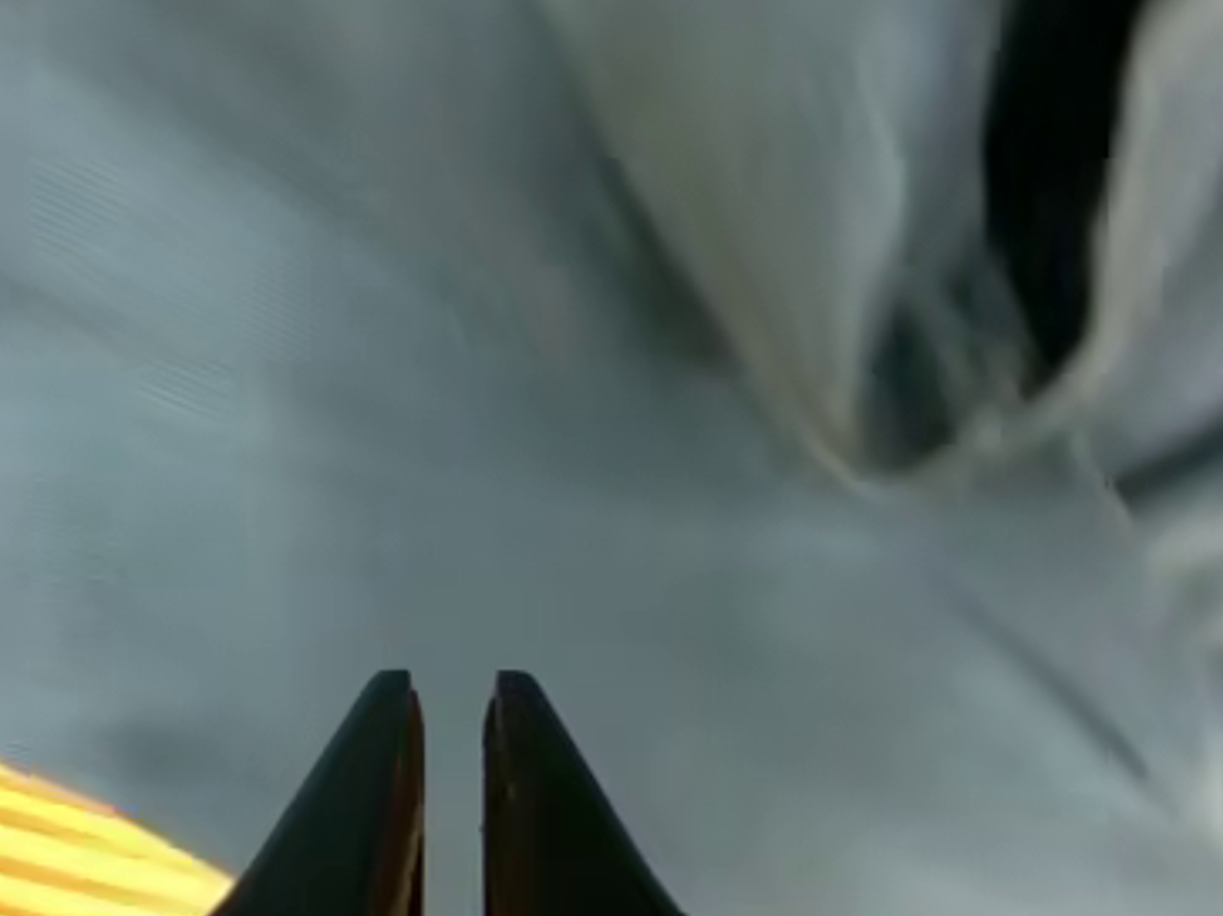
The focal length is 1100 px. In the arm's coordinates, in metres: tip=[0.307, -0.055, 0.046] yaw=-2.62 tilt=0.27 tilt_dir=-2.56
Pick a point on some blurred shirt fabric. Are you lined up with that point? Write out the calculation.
Blurred shirt fabric: at (227, 234)
Spot straight below the gripper: (332, 377)
Error right in the image: about -0.013 m
Error up in the image: about 0.021 m
Image right, in the arm's axes = (cos(yaw), sin(yaw)) = (cos(-2.62), sin(-2.62)) = (-0.867, -0.498)
Image up, in the arm's axes = (-sin(yaw), cos(yaw)) = (0.498, -0.867)
Move = error right * image right + error up * image up = -0.013 * (-0.867, -0.498) + 0.021 * (0.498, -0.867) = (0.022, -0.012) m
Goal = tip + move = (0.307, -0.055) + (0.022, -0.012) = (0.329, -0.067) m
Distance to move = sqrt(0.022^2 + (-0.012)^2) = 0.025 m
Lined up (within 0.02 m)? 0.025 >= 0.02, so no
